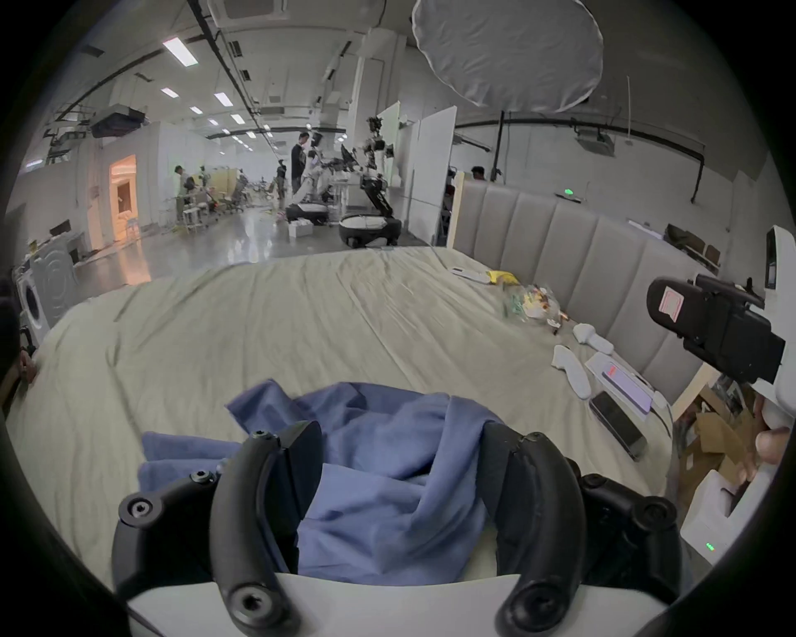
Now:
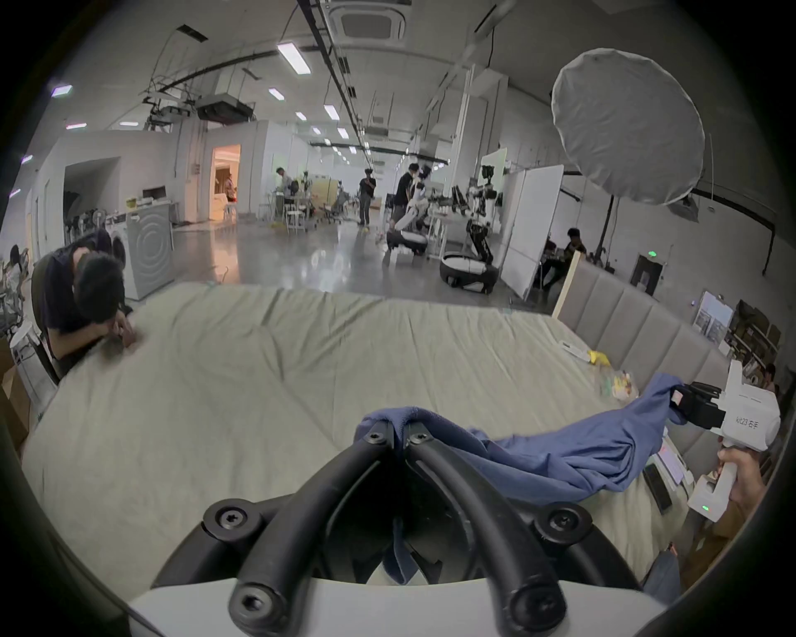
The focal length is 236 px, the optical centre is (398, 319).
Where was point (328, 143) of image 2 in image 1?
[227, 133]
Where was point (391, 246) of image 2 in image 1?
[289, 222]
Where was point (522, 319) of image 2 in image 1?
[404, 253]
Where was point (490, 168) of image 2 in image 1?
[378, 120]
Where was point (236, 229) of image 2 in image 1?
[141, 244]
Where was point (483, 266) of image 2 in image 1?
[382, 221]
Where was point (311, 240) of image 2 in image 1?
[214, 235]
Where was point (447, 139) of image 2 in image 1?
[345, 107]
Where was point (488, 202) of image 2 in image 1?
[377, 153]
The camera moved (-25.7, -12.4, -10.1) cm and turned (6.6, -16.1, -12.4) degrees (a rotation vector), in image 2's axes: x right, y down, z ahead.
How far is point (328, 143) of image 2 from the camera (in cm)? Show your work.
In image 1: (227, 133)
Lens distortion: too large to triangulate
Depth ≈ 561.0 cm
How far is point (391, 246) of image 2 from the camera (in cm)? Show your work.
In image 1: (289, 222)
Lens distortion: too large to triangulate
Depth ≈ 379.6 cm
